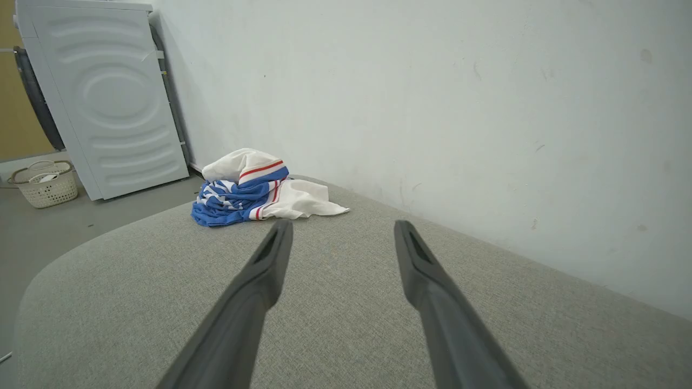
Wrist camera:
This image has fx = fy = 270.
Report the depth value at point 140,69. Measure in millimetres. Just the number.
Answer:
1230
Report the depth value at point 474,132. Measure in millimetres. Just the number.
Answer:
457
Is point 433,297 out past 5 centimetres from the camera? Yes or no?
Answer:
yes
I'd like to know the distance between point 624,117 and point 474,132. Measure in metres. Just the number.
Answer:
0.188
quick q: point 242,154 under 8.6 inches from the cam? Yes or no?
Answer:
no
